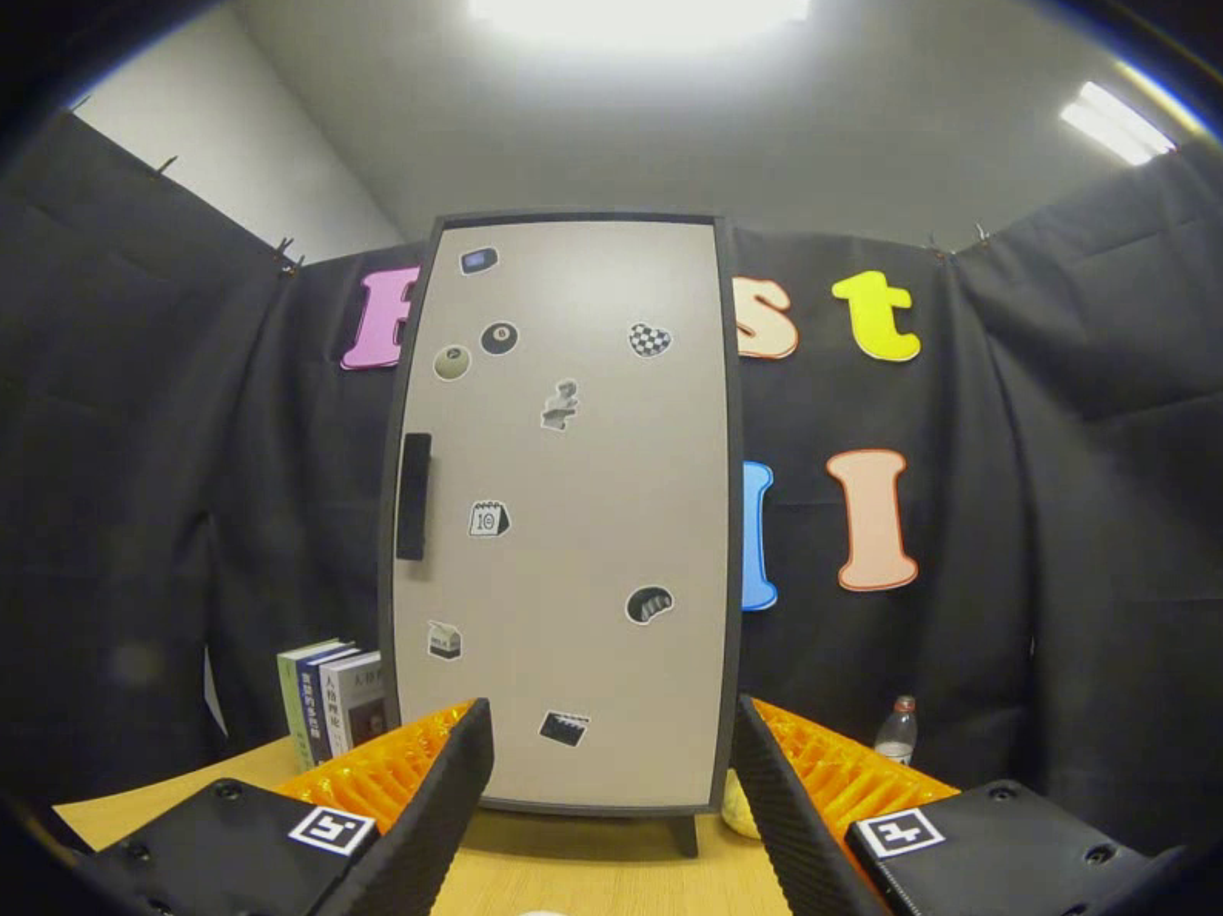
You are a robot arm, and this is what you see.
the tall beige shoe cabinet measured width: 15 in
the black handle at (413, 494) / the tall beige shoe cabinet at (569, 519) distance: 7 in
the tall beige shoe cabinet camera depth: 20 in
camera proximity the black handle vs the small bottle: The black handle
